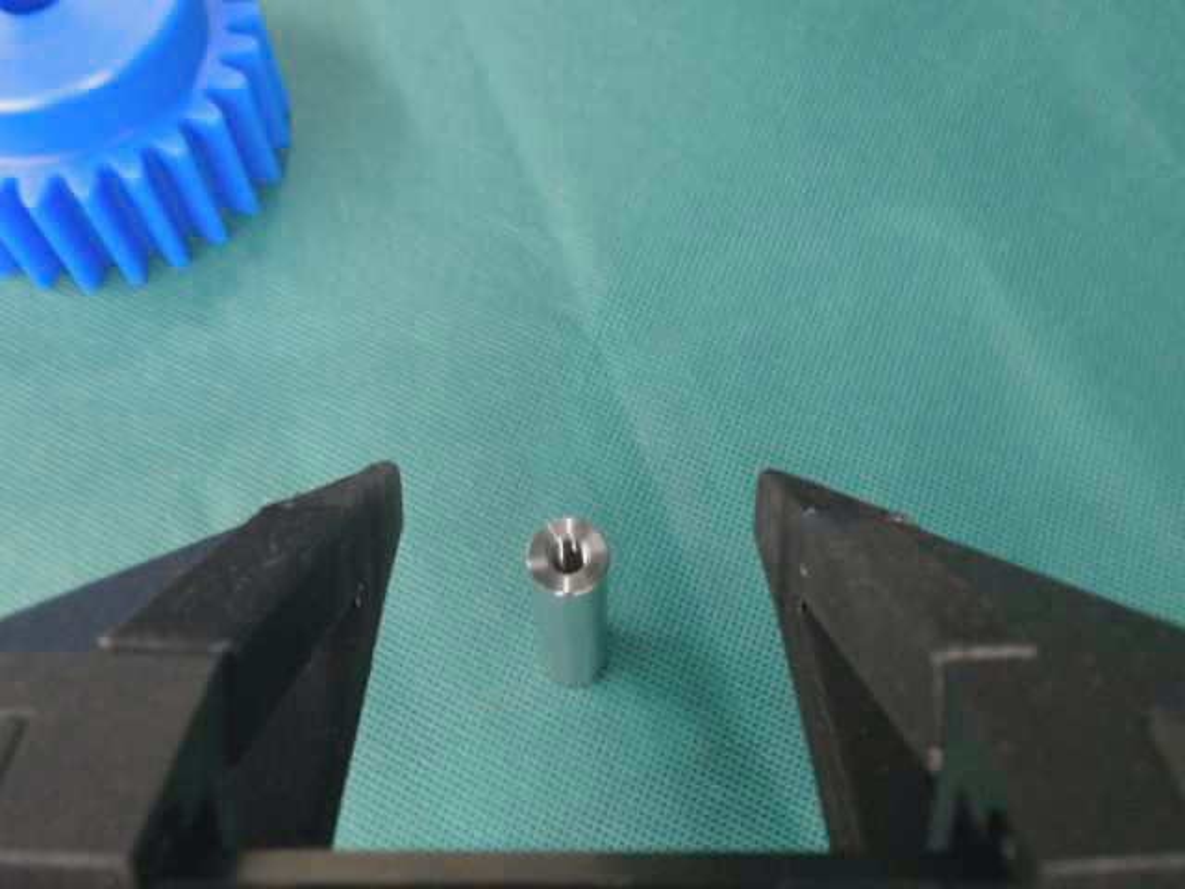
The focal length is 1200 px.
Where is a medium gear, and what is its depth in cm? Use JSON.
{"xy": [112, 130], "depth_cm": 22.5}
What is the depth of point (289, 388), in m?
0.24
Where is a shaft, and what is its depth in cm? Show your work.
Position in the image: (571, 601)
Opposite edges: (534, 602), (606, 602)
Span in pixels = 606 - 534 = 72 px
True span ≈ 1.1 cm
Depth = focal length × true span / span in pixels = 1200 × 1.1 / 72 = 18.3 cm
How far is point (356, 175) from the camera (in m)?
0.26
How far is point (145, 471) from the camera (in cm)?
22.9
